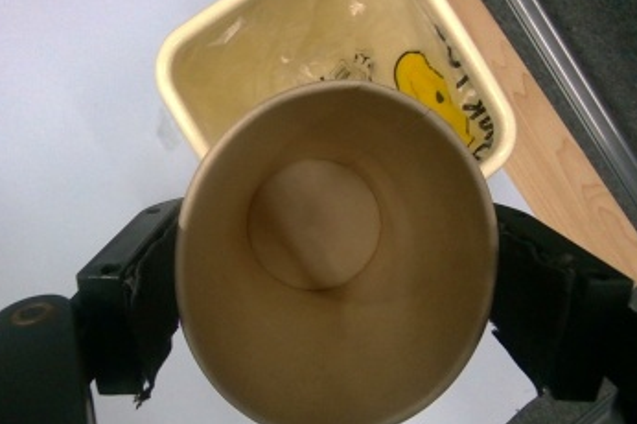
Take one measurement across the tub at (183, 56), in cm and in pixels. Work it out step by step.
Actual size: about 18.0 cm
Edges: (157, 59), (495, 83)
Apparent size = sqrt((495 - 157)^2 + (83 - 59)^2) = 339 px
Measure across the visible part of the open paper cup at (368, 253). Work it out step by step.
Actual size: about 6.5 cm
Edges: (177, 253), (494, 253)
Apparent size = 494 - 177 = 317 px
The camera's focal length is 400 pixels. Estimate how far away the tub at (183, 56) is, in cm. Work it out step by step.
Distance = focal length * actual size / apparent size = 400 * 18.0 / 339 = 21.2 cm
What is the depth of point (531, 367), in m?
0.077
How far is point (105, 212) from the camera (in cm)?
33.2
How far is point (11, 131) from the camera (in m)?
0.325
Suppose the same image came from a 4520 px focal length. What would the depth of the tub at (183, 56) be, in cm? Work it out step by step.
Distance = focal length * actual size / apparent size = 4520 * 18.0 / 339 = 240.0 cm
